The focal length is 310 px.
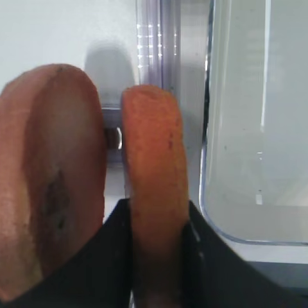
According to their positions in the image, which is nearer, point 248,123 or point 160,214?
point 160,214

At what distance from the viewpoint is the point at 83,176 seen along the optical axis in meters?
0.13

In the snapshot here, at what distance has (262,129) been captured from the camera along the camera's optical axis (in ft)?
0.57

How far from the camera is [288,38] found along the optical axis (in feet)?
0.51

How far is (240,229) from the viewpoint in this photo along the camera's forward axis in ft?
0.60

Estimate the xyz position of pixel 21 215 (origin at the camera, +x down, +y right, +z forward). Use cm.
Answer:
(1.7, -3.7, 8.9)

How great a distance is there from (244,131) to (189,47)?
0.06m

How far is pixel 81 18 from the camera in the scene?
0.518ft

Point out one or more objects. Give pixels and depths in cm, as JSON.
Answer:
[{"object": "tray", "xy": [269, 128], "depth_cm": 17.3}]

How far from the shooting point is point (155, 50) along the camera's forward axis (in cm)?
16.1

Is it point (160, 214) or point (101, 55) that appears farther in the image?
point (101, 55)

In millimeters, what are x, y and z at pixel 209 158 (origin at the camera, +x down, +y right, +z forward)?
(3, 32, 182)

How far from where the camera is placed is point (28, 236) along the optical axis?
0.09 meters

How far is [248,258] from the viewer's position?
0.693ft

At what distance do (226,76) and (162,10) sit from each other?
4.6 cm

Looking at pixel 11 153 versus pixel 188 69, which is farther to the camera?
pixel 188 69

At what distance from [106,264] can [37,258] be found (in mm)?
29

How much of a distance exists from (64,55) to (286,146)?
5.15 inches
